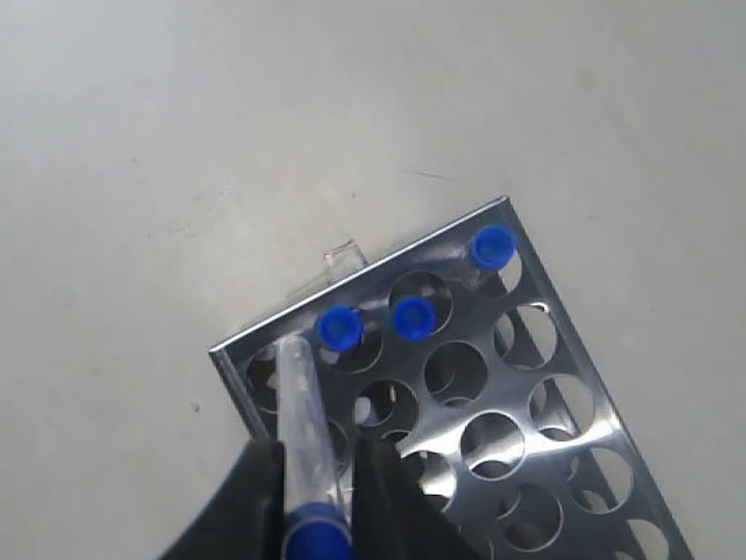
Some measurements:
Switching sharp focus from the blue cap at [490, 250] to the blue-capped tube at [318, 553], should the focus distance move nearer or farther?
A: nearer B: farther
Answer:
A
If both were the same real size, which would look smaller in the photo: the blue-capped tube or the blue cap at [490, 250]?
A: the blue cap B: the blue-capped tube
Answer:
A
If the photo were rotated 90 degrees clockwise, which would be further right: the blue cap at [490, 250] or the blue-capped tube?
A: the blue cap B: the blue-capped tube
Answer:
A
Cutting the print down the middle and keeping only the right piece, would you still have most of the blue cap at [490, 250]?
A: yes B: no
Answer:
A
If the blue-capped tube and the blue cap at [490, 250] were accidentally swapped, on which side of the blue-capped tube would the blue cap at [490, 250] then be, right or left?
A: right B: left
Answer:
B
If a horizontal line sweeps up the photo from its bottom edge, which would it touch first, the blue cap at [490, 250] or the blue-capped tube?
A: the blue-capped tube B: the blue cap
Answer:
A
